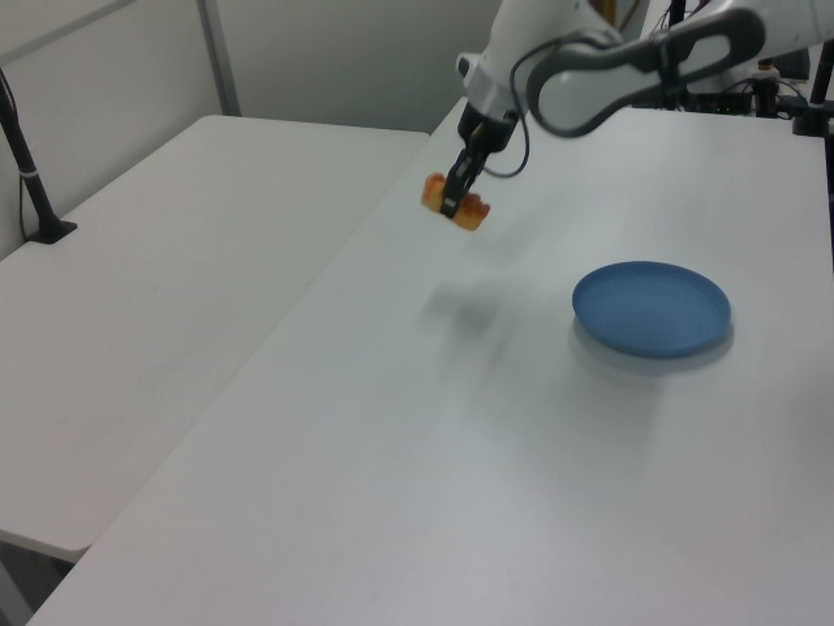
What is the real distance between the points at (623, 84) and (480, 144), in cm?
24.5
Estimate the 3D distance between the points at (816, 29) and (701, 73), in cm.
12.6
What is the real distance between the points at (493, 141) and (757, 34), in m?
0.357
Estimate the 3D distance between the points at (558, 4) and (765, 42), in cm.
23.8
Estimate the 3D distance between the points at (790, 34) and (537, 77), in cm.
27.0
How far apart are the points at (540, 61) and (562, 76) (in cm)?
10.7
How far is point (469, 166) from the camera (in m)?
1.105
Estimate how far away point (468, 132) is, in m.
1.083
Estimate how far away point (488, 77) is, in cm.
102.0
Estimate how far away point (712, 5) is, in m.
0.853
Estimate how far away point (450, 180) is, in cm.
110.6
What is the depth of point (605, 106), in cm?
90.4
